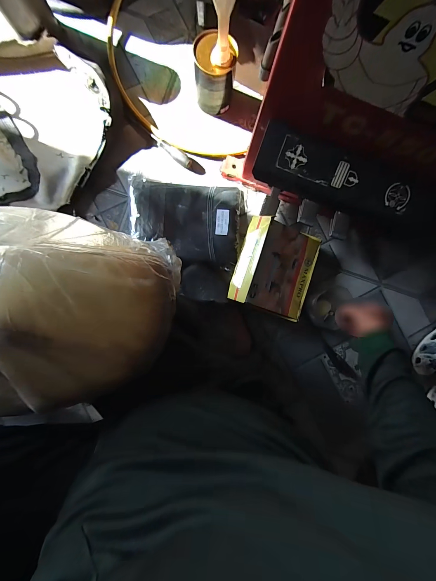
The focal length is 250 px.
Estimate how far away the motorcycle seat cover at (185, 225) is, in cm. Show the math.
Edges: (132, 228), (247, 228)
Physical span ≈ 30.5 cm
Span in the image = 247 - 132 = 115 px
Depth = focal length · physical span / span in the image = 250 · 30.5 / 115 = 66.3 cm
